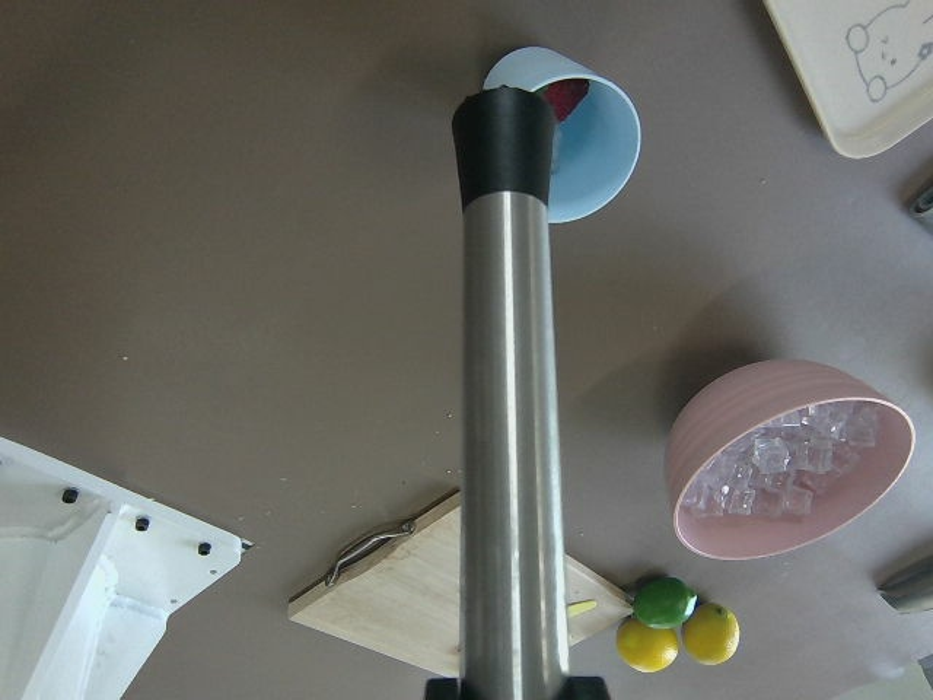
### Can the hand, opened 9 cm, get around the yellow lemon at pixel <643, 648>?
yes

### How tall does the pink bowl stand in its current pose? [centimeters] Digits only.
9.1

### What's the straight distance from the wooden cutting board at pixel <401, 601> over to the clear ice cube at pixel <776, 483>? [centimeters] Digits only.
38.4

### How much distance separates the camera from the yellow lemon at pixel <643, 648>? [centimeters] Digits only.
79.7

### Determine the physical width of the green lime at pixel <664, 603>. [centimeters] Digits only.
6.7

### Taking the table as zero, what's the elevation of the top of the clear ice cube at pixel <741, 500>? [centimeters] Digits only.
6.7

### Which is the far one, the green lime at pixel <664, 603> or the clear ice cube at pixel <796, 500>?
green lime

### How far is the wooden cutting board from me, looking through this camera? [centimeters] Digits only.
70.4

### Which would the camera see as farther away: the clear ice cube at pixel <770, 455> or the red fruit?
clear ice cube

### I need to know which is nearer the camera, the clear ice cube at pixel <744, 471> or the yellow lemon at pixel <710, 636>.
clear ice cube

